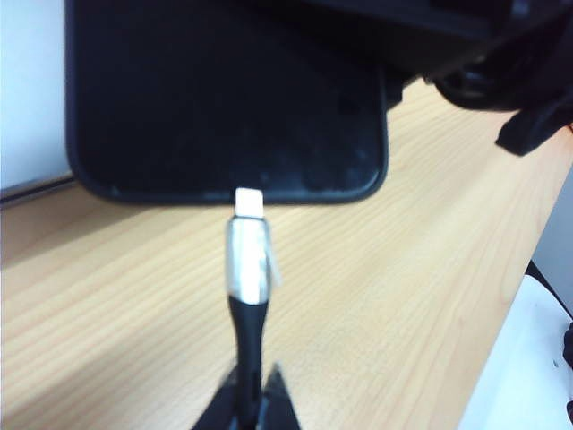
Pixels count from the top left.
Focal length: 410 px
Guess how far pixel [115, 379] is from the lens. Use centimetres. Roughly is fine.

14 centimetres.

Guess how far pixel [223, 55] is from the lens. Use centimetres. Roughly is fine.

10 centimetres.

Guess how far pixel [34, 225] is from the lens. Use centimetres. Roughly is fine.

15 centimetres.

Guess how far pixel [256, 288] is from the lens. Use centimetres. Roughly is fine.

8 centimetres.

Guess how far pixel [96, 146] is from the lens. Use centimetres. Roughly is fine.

8 centimetres.

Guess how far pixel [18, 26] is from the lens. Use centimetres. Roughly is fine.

16 centimetres.

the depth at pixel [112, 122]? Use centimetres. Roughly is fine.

9 centimetres.

